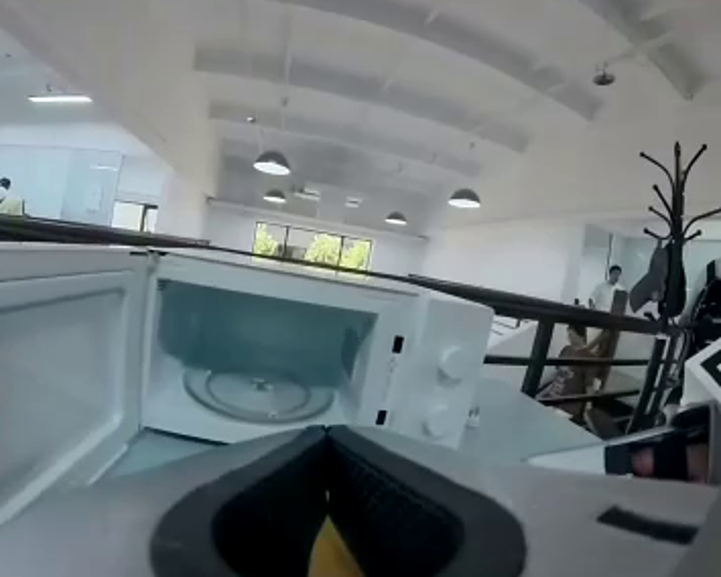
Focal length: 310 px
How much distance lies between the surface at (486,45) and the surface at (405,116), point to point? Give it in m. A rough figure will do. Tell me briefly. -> Estimated: 1.9 meters.
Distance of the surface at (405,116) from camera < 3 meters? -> no
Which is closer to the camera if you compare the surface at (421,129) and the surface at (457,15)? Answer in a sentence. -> The surface at (457,15) is the nearer one.
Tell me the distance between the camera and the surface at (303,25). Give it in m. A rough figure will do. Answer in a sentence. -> The depth is 3.0 meters.
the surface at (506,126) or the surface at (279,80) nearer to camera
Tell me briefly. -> the surface at (279,80)
